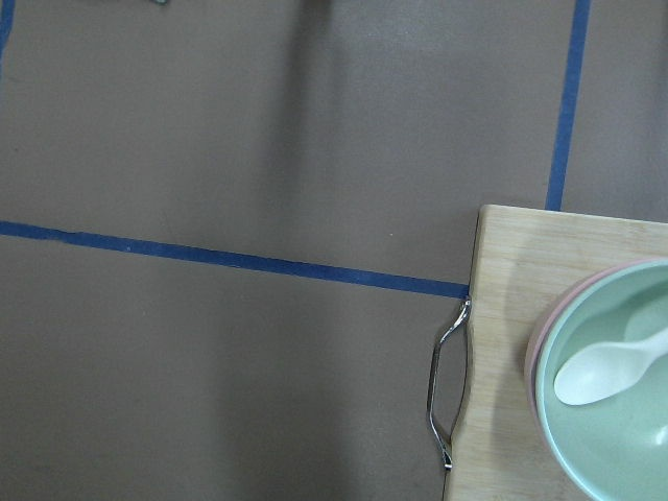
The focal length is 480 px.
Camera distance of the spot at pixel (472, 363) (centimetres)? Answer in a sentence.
The z-distance from the camera to the spot at pixel (472, 363) is 31.7 cm.

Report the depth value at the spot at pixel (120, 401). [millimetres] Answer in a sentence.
The distance from the camera to the spot at pixel (120, 401) is 344 mm.

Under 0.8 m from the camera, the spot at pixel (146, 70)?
Yes.

